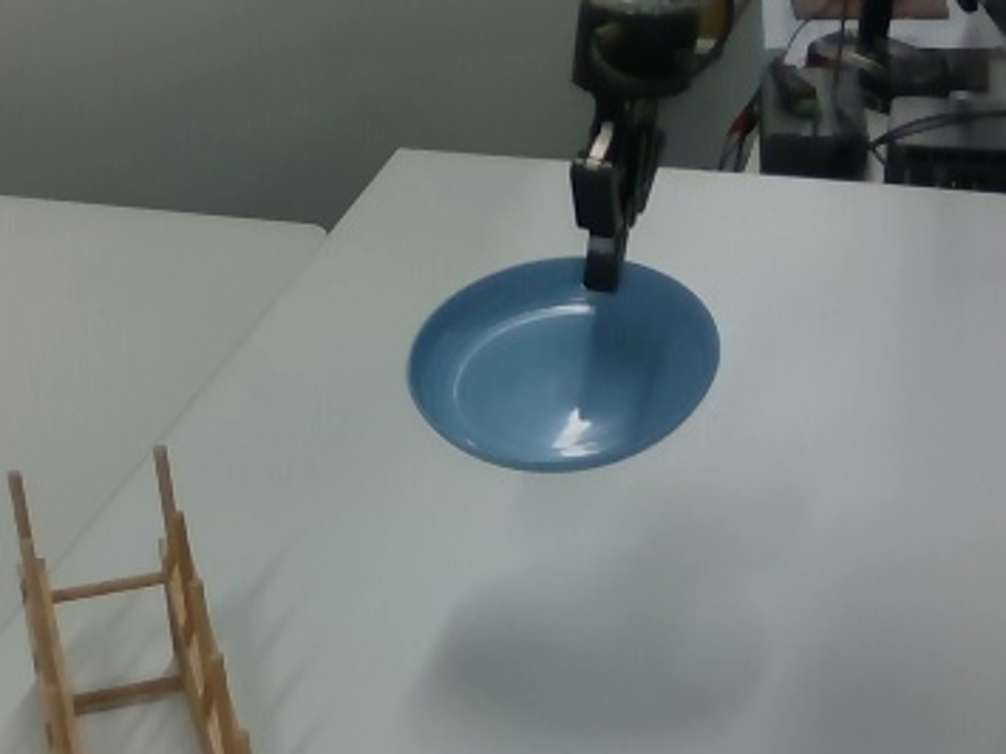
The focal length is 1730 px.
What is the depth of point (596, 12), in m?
1.091
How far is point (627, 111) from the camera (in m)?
1.084
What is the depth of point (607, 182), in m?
1.077
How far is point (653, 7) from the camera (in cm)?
105.2
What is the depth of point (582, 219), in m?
1.119
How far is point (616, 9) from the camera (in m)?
1.060
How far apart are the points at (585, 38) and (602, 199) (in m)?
0.099
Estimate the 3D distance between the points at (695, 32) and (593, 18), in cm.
6.4
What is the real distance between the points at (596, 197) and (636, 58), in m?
0.086
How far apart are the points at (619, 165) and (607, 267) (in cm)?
7.2
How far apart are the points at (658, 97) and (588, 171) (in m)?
0.063
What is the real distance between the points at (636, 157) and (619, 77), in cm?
5.5
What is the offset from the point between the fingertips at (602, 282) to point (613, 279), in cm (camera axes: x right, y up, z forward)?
0.5, -0.1, -1.4
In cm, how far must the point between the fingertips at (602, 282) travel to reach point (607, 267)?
2.3
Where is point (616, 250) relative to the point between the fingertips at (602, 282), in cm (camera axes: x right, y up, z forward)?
0.5, 1.6, -2.3
